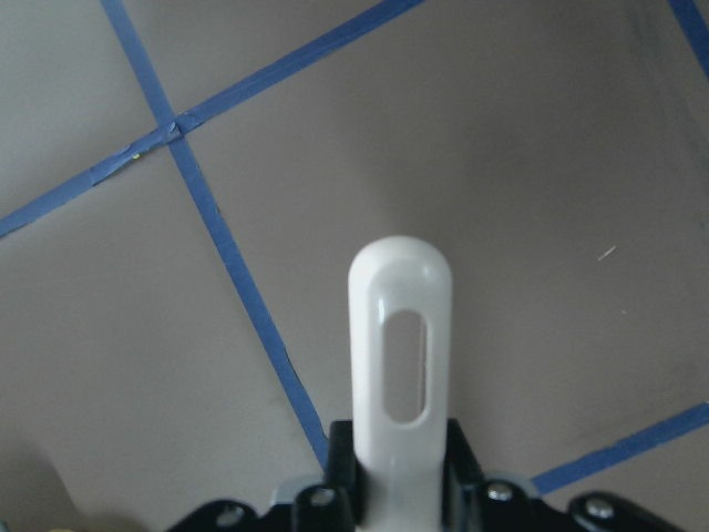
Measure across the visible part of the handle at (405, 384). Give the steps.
Real size ~ 2.5 cm
Edge pixels: (352, 384), (447, 384)
Size in pixels = 447 - 352 = 95 px
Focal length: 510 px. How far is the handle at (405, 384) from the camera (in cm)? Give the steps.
Distance = focal length * real size / size in pixels = 510 * 2.5 / 95 = 13.4 cm
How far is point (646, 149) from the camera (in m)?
0.24
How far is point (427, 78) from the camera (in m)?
0.25
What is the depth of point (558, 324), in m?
0.24
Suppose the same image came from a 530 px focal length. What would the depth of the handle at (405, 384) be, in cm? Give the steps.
Distance = focal length * real size / size in pixels = 530 * 2.5 / 95 = 13.9 cm
